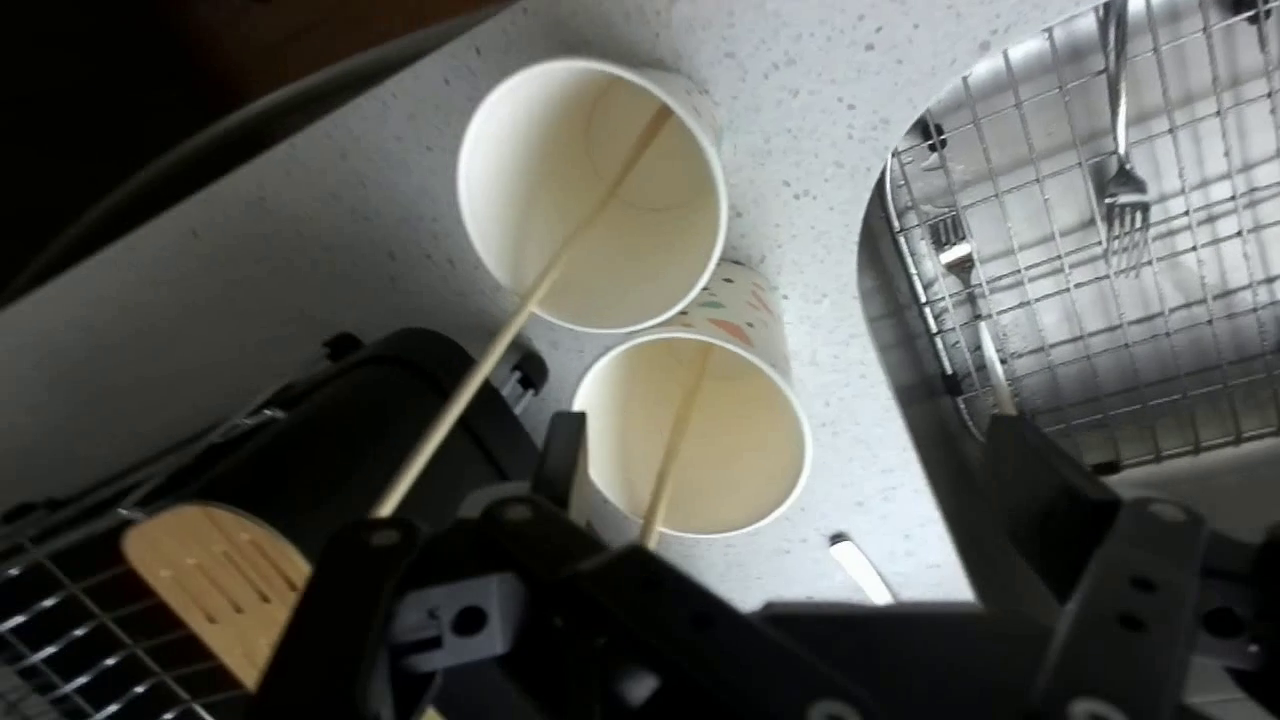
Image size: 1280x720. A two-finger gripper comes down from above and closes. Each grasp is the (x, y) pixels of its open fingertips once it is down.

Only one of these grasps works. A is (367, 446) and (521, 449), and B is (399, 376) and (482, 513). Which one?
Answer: A

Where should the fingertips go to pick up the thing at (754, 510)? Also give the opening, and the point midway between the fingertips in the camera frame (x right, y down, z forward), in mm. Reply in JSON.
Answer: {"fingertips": [[370, 460], [545, 401]], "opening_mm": 70, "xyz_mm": [-61, 22, 231]}

